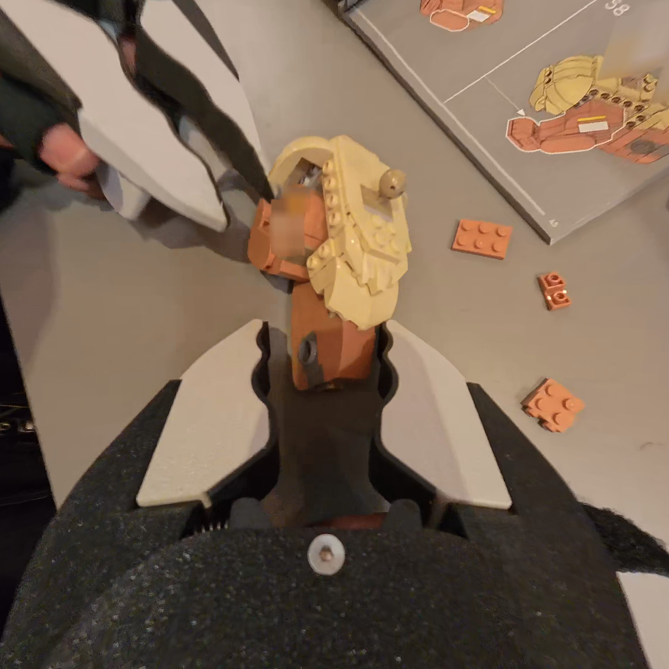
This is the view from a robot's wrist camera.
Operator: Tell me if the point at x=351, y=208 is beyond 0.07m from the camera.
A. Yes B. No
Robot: A.
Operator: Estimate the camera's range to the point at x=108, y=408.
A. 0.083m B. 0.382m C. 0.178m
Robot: C.
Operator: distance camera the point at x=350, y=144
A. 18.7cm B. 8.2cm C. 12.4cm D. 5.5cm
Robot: C.
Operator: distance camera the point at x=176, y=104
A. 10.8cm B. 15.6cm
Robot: B.
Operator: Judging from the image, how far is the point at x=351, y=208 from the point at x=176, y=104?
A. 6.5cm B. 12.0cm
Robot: B.
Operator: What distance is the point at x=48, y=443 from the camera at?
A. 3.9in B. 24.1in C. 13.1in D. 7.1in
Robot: D.
